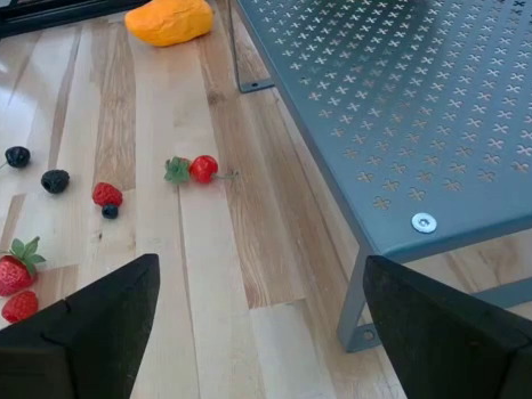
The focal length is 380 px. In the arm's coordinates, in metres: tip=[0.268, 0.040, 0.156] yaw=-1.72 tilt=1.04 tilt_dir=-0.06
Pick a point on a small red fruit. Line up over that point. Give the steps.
Small red fruit: at (15, 271)
Spot straight below the gripper: (283, 395)
Offset right in the image ≈ -0.206 m
Offset up in the image ≈ 0.090 m
Image right, in the arm's axes = (cos(yaw), sin(yaw)) = (cos(-1.72), sin(-1.72)) = (-0.149, -0.989)
Image up, in the arm's axes = (-sin(yaw), cos(yaw)) = (0.989, -0.149)
Move = offset right × image right + offset up × image up = -0.206 × (-0.149, -0.989) + 0.090 × (0.989, -0.149) = (0.120, 0.190) m
Goal = tip + move = (0.268, 0.040) + (0.120, 0.190) = (0.388, 0.230) m
Distance to move = √(0.120² + 0.190²) = 0.225 m
Lined up before the move (within 0.02 m)? 0.225 ≥ 0.02, so no
